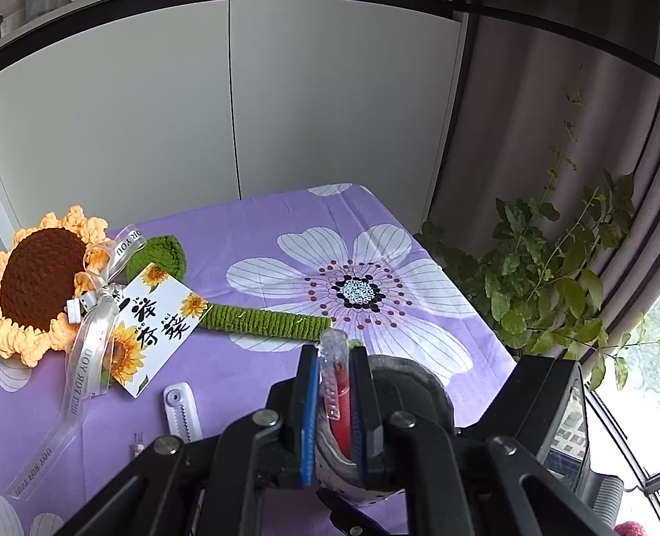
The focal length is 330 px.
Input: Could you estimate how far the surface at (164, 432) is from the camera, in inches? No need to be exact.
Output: 8 in
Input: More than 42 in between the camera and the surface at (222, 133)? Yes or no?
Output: no
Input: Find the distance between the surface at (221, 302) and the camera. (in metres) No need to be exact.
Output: 0.32 m
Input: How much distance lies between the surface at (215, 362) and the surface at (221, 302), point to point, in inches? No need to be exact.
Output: 3 in
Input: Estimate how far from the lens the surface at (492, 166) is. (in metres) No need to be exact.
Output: 0.74 m
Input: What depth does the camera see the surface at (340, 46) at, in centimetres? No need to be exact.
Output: 54 cm
